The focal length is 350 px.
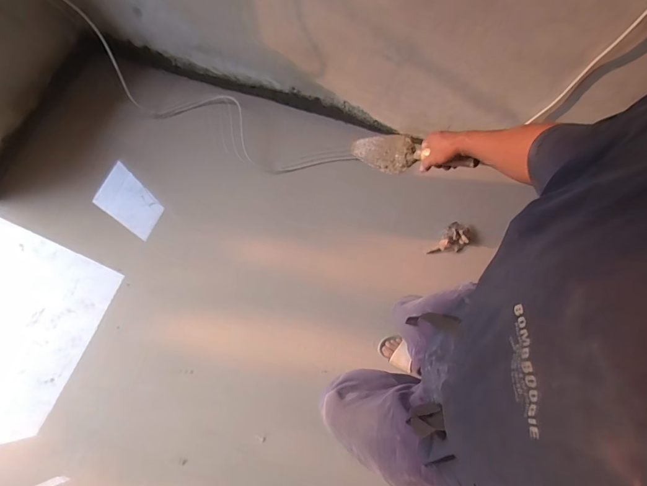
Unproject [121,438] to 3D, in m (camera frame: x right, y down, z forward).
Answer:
(-0.710, 0.688, 1.226)

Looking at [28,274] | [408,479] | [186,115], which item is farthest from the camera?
[186,115]

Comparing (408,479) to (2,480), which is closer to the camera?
(408,479)

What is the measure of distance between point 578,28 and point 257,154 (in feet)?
3.815

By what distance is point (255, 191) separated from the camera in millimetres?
1516

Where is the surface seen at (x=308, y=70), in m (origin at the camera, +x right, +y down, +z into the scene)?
(-0.062, -0.705, 1.423)

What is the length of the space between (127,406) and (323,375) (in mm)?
713

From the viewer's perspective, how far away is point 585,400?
212 mm

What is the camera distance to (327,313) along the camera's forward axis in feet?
4.444

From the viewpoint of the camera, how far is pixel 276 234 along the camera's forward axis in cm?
148.3

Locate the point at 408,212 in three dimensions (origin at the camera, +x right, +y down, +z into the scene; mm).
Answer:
(375, -132, 1535)

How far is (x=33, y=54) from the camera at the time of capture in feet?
4.775

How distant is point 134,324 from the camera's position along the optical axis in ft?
4.416

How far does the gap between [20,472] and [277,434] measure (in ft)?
2.836

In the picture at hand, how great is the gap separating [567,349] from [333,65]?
1.359m

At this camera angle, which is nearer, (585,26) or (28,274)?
(585,26)

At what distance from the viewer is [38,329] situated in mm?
1325

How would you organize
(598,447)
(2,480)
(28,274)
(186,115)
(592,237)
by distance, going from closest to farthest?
(598,447) → (592,237) → (2,480) → (28,274) → (186,115)

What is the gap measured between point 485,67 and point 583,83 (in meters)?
0.283

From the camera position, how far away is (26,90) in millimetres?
1524

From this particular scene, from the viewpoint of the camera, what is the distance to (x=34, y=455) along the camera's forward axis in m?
1.187

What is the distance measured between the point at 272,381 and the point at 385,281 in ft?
1.869

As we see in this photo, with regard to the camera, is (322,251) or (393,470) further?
(322,251)
